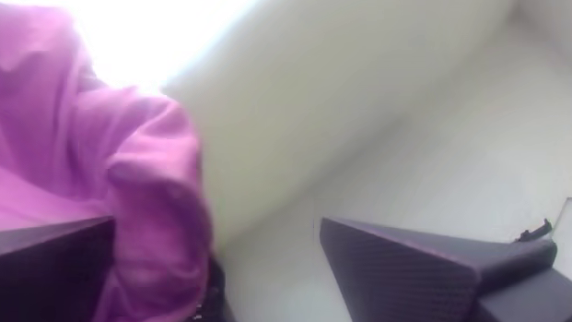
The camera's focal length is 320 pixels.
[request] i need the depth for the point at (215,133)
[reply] approx. 75.4 centimetres
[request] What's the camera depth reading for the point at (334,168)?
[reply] approx. 134.0 centimetres
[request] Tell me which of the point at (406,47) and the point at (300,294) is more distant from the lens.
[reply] the point at (300,294)
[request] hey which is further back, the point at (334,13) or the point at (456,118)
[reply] the point at (456,118)
